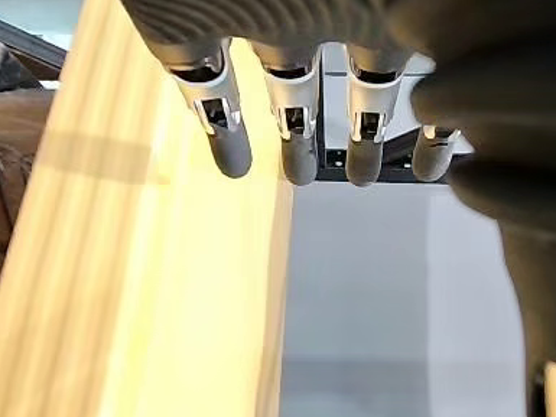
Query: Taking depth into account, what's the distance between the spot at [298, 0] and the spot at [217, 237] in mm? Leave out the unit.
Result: 156
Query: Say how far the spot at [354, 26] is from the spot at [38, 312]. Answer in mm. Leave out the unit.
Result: 132
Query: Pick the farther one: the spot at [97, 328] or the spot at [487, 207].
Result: spot at [97, 328]
